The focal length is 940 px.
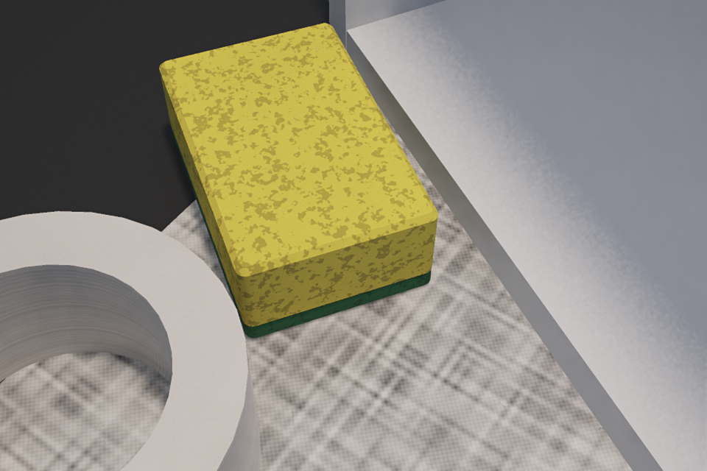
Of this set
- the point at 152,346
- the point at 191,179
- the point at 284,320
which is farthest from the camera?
the point at 191,179

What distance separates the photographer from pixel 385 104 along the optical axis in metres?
0.373

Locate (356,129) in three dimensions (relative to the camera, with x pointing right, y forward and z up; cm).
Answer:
(0.1, 32.0, 3.6)

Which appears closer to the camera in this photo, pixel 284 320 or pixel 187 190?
pixel 284 320

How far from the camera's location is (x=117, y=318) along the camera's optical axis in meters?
0.289

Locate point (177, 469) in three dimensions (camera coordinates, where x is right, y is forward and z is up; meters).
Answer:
(-0.043, 0.233, -0.058)

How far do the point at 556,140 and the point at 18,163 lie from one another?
204 millimetres

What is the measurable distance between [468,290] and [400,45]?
0.366ft

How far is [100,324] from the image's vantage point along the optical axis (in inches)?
11.63

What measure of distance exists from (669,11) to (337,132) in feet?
0.548

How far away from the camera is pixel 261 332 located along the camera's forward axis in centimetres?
31.0

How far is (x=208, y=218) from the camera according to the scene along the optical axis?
0.323m

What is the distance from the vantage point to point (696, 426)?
276 millimetres

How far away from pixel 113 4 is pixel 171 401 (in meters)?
0.237

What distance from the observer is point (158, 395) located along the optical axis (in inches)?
11.79

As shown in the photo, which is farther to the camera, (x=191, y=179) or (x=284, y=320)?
(x=191, y=179)

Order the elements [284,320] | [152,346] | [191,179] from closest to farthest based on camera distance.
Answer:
[152,346] < [284,320] < [191,179]

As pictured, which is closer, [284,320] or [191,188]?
[284,320]

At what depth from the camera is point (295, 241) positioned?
290mm

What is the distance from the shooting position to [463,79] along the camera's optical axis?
368mm

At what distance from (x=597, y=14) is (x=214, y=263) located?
19.1 cm

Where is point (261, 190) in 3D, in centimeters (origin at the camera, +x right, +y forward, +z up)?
(-3.0, 30.3, 1.5)

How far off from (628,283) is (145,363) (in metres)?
0.159
